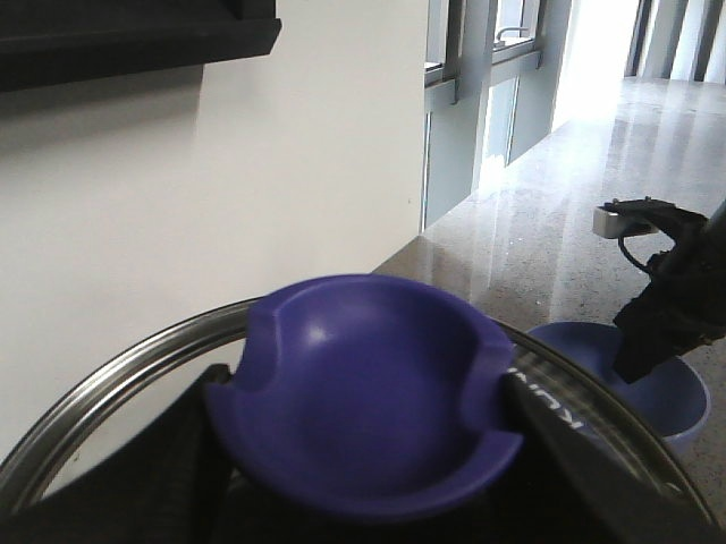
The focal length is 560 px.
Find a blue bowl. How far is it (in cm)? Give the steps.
Location: (359, 407)
Edge pixels: (210, 414), (498, 385)
Size in the image = √((498 - 210)² + (414 - 385)²) = 289 px
Physical size ≈ 5.4 cm
Depth = focal length × physical size / size in the image = 560 × 5.4 / 289 = 10.5 cm
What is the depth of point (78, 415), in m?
0.156
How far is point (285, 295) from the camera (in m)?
0.122
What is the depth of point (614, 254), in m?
0.780
